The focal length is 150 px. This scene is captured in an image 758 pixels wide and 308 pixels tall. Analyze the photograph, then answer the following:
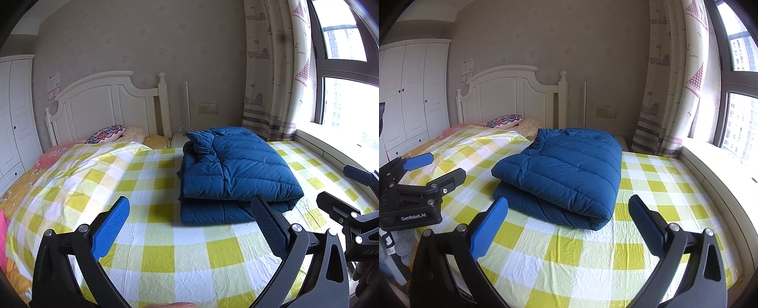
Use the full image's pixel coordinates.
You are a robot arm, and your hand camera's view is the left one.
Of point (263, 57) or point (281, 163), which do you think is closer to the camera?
point (281, 163)

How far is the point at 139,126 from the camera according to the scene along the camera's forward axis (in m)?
1.22

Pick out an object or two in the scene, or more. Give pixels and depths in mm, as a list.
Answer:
- blue puffer jacket (233, 175): 242 mm
- checked sheet (165, 255): 204 mm

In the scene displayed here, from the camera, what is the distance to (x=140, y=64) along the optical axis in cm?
101.7

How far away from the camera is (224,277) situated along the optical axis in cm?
16.2

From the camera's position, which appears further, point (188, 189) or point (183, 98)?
point (183, 98)

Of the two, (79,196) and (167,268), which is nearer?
(167,268)

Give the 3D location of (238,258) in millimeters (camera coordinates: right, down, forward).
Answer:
(80, 168, 190)

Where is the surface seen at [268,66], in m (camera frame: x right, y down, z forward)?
(0.557, -0.638, 0.779)

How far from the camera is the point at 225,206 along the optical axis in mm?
254

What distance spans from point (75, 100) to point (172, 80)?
995 millimetres

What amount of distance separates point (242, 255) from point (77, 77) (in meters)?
1.71

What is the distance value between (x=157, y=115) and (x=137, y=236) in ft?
3.62

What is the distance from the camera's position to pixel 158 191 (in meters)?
0.36

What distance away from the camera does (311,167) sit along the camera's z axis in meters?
0.40

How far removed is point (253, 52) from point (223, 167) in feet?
3.51

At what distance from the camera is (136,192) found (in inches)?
14.11

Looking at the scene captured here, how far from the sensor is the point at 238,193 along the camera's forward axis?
22.8 centimetres
